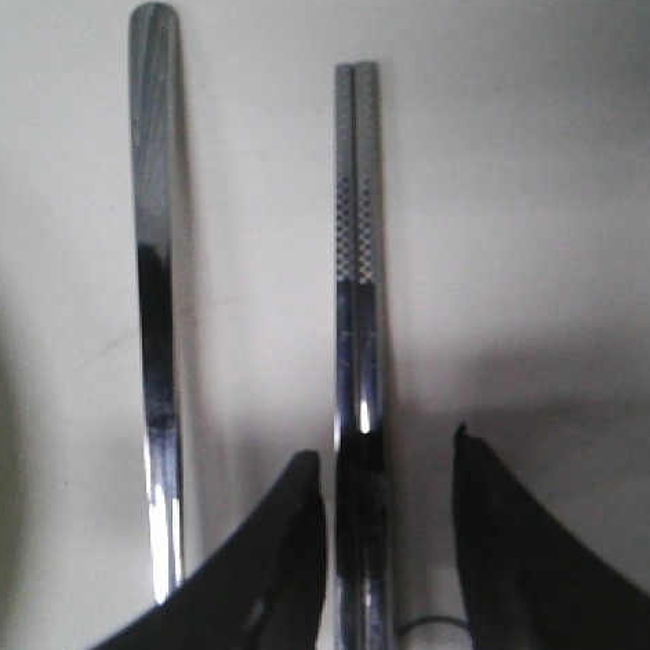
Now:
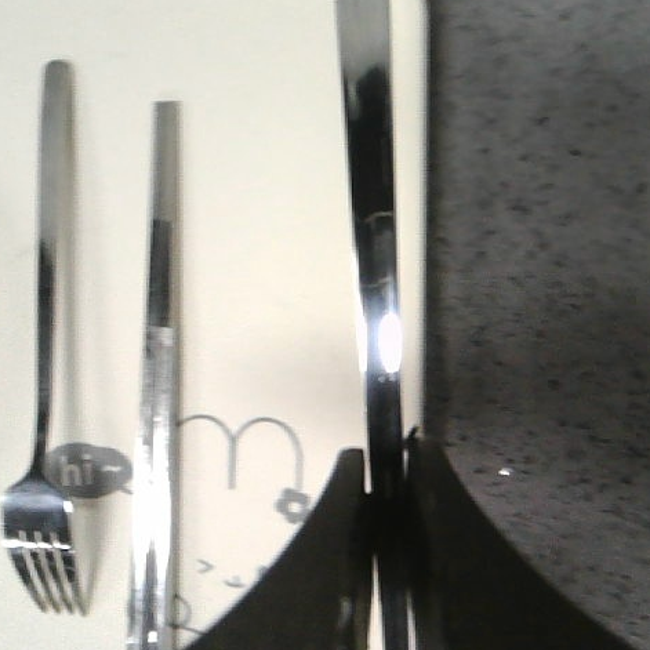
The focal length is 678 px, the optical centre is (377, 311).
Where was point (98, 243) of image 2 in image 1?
[242, 322]
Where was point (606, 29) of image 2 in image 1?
out of view
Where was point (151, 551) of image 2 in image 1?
out of view
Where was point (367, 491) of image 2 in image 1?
on the gripper
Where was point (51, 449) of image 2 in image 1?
out of view
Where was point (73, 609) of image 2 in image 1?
out of view
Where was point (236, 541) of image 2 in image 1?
out of view
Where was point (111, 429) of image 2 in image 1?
hidden
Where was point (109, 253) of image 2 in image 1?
[263, 338]
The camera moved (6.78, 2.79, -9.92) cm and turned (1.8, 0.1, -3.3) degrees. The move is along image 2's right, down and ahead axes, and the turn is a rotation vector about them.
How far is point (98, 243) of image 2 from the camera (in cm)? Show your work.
Match in image 1: (242, 322)
Lens distortion: small
Without the rotation = (242, 322) rotated by (-1.8, -0.1, 3.3) degrees = (240, 335)
Disparity in x = 240 - 98 = 142 px
Pixels from centre = 240 - 377 = -137 px
Depth = (focal length * move right - pixels from centre * move ahead) / disparity = (678 * 6.78 - (-137) * (-9.92)) / 142 = (4596.84 - 1359.04) / 142 = 3237.8 / 142 = 22.8 cm
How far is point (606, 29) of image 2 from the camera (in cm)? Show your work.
Match in image 1: out of view, so can't triangulate
Depth by eye ~ 20.9 cm
